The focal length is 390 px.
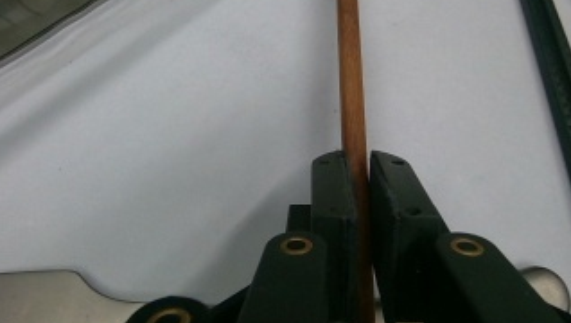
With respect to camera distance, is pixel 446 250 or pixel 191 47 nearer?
pixel 446 250

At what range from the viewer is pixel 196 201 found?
0.408 feet

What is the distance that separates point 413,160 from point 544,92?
66 millimetres

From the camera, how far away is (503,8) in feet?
0.54

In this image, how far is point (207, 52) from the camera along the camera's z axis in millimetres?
151

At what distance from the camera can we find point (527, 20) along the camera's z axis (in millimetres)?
160

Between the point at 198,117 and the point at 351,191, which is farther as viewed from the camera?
the point at 198,117

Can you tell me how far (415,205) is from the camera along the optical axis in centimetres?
7.8

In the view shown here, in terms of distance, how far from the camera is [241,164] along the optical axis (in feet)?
0.43

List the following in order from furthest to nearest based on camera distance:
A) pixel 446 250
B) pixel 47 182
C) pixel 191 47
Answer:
pixel 191 47 → pixel 47 182 → pixel 446 250

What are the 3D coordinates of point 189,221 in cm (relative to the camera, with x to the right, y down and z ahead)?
(-2.9, 1.8, 12.2)

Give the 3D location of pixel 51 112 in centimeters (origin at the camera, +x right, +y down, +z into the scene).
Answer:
(-7.8, -1.7, 13.9)

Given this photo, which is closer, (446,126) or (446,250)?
(446,250)

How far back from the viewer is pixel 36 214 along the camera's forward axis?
123 mm

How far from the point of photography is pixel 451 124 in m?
0.14

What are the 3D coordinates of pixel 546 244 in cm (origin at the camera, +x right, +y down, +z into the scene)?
(8.4, 2.7, 11.7)

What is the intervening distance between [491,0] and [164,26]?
141 millimetres

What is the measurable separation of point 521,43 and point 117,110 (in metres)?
0.16

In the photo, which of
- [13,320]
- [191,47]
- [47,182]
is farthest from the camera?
[191,47]

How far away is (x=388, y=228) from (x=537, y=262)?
7.1 centimetres

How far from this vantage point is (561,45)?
0.484 ft

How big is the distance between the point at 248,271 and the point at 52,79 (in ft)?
0.32

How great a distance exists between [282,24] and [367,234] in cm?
10.1
